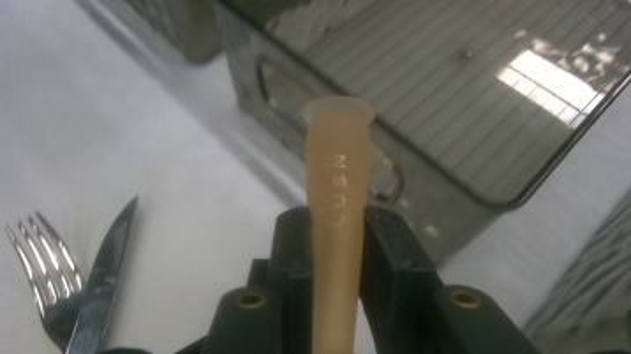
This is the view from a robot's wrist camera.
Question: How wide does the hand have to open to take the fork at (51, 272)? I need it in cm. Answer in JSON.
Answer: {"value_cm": 2.3}

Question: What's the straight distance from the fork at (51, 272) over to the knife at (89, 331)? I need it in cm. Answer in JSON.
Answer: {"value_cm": 4.2}

